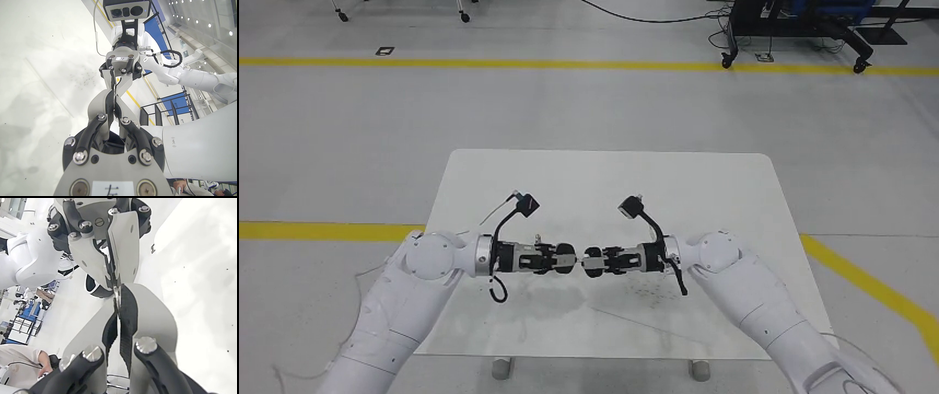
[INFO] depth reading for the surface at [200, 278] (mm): 337
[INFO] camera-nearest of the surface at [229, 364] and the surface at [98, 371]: surface at [98, 371]
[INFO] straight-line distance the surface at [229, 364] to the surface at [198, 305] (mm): 104
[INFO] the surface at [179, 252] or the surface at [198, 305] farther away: surface at [179, 252]
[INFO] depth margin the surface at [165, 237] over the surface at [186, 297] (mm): 158
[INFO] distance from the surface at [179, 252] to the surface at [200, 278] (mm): 107
